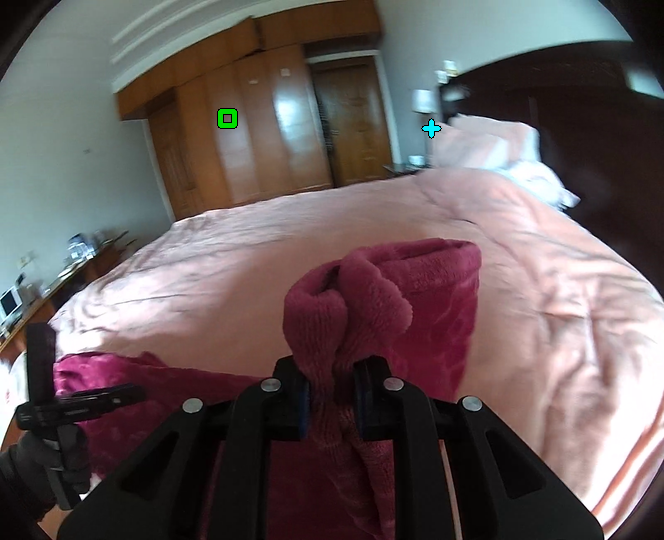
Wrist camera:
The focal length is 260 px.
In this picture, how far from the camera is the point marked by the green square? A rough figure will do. 2.3 metres
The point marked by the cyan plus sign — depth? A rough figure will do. 1.2 metres
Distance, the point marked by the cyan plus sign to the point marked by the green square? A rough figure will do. 2.3 metres
